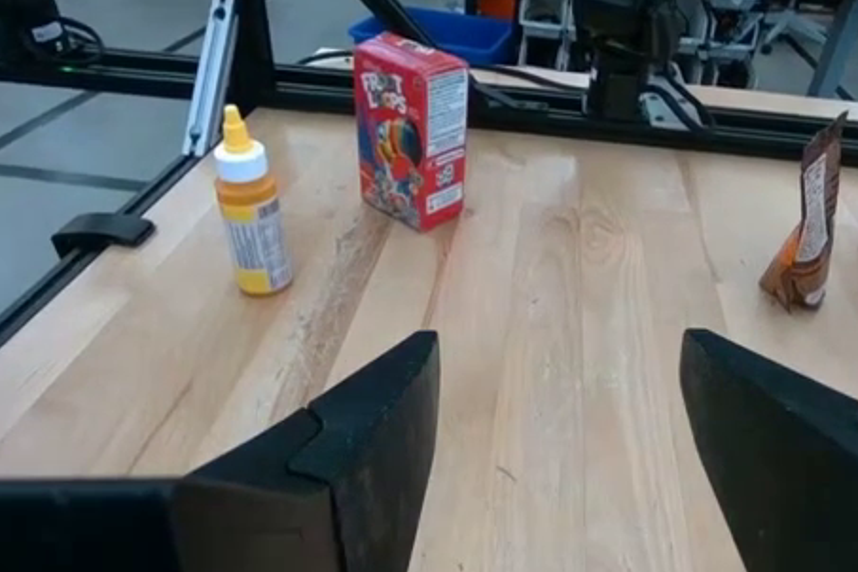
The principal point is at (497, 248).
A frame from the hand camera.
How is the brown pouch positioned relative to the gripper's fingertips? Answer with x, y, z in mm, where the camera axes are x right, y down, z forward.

179, -4, 281

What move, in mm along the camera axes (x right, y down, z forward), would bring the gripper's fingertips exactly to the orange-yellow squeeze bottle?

-154, -55, 235

